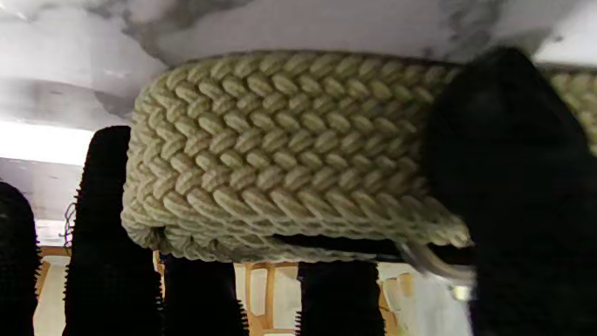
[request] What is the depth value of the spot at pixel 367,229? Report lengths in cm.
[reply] 7.9
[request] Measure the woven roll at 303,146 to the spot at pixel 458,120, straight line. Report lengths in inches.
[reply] 0.9
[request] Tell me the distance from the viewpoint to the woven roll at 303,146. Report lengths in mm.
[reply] 75
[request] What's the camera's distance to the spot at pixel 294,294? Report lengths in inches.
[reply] 34.6
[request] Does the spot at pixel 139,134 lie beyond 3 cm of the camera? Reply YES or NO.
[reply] YES
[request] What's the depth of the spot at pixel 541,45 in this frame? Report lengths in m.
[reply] 0.095
